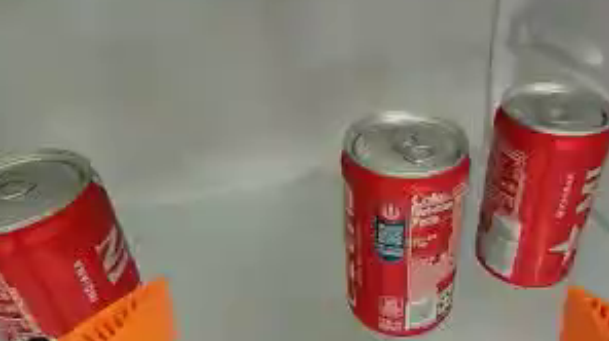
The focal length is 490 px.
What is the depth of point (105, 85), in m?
0.314
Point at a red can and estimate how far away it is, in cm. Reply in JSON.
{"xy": [552, 134], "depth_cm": 22.4}
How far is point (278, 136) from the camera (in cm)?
36.8
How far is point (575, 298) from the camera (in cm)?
17.6
